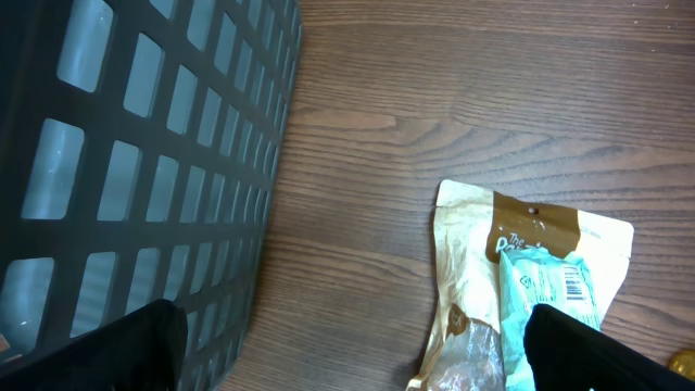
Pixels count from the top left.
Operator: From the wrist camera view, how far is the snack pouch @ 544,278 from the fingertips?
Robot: Estimated at 20.6 centimetres.
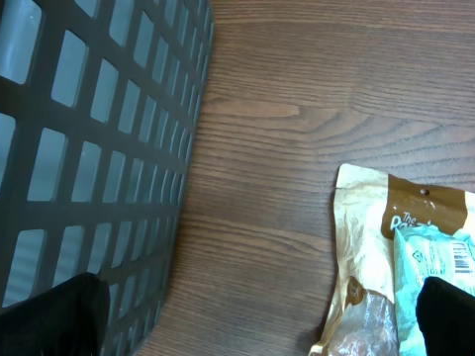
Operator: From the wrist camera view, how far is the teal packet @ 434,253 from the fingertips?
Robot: Estimated at 20.6 centimetres.
